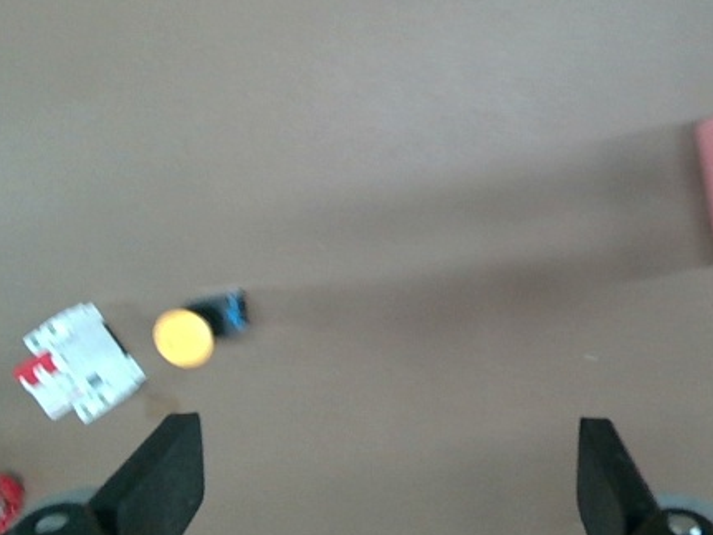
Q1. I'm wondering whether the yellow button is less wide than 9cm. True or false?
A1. true

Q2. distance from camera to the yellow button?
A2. The distance between the lens and the yellow button is 44.1cm.

